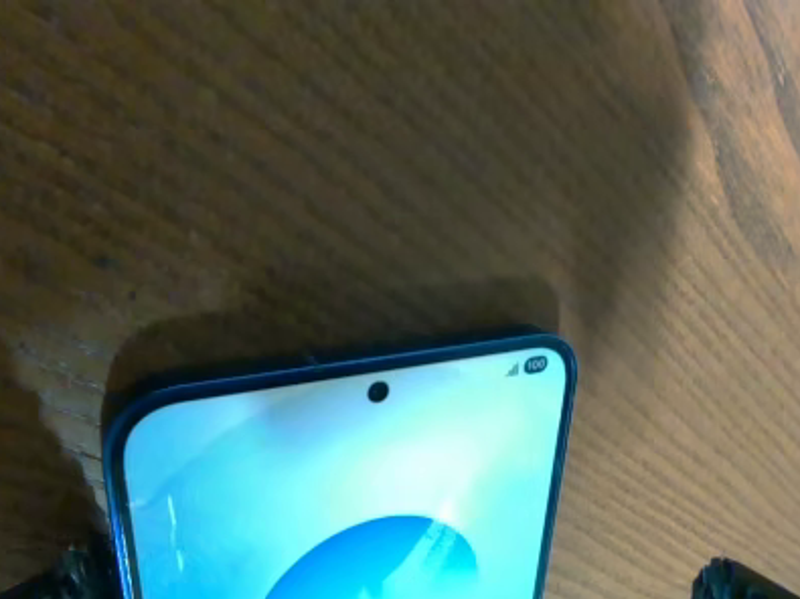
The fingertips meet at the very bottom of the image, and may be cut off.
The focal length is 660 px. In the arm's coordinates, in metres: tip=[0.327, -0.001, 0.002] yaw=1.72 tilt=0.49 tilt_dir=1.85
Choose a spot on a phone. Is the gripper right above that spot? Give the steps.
Phone: pixel (335, 486)
Spot straight below the gripper: (358, 549)
Gap right in the picture ≈ -0.003 m
Gap up in the picture ≈ 0.013 m
Picture right, in the arm's axes = (cos(yaw), sin(yaw)) = (cos(1.72), sin(1.72)) = (-0.149, 0.989)
Picture up, in the arm's axes = (-sin(yaw), cos(yaw)) = (-0.989, -0.149)
Move = gap right * picture right + gap up * picture up = -0.003 * (-0.149, 0.989) + 0.013 * (-0.989, -0.149) = (-0.012, -0.005) m
New position = tip + move = (0.327, -0.001) + (-0.012, -0.005) = (0.315, -0.006) m
Distance to move = sqrt((-0.012)^2 + (-0.005)^2) = 0.013 m
Lined up (within 0.02 m)? 0.013 < 0.02, so yes
